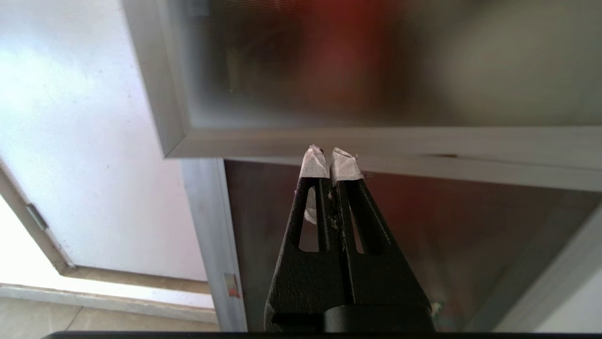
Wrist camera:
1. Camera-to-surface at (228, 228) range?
0.531 m
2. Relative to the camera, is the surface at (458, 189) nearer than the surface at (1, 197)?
Yes
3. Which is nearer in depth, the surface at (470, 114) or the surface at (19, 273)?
The surface at (470, 114)
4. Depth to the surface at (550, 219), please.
0.449 m
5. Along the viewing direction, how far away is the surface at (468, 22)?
0.345 m
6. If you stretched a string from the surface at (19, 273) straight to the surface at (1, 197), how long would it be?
0.440 m
